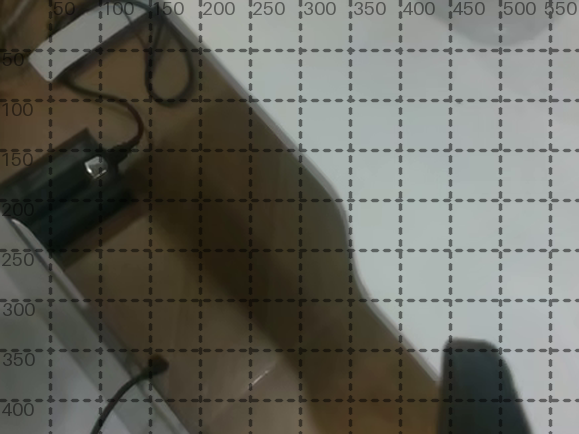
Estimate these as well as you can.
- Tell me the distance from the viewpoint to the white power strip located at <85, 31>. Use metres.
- 1.35m
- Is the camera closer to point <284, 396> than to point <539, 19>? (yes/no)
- no
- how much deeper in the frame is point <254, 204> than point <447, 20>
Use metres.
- 0.82m
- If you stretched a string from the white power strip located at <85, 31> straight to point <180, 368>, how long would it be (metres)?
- 0.58m
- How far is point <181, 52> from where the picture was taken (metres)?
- 1.35m
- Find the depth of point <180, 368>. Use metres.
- 1.20m
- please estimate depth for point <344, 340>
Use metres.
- 1.20m
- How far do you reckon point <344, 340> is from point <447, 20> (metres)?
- 0.81m
